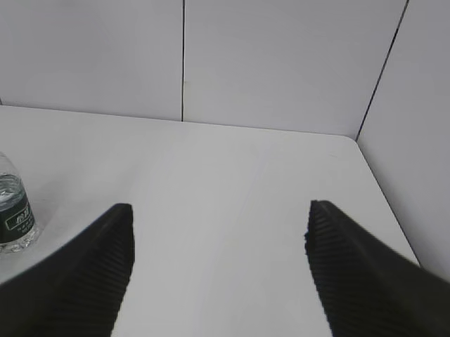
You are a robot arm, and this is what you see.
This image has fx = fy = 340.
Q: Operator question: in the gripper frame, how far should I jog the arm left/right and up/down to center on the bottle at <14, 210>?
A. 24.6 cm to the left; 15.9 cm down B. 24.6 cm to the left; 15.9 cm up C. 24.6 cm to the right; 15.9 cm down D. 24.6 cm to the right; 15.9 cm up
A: A
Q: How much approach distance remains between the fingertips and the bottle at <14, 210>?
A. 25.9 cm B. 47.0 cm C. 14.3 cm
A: A
